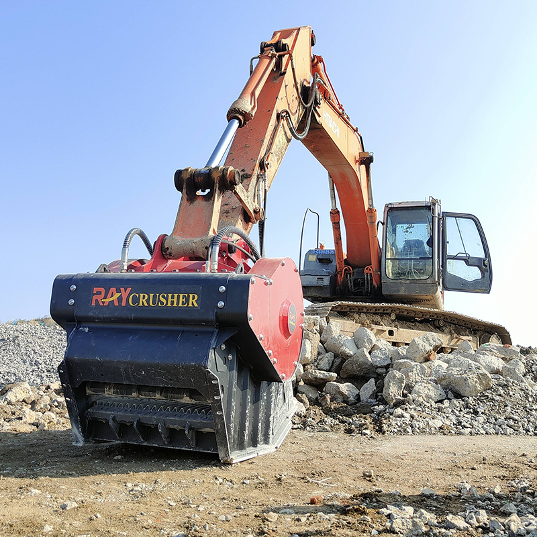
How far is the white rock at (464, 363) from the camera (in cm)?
565.2
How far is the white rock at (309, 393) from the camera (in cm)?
547.7
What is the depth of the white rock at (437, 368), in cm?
560.5
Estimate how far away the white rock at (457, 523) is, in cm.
227.7
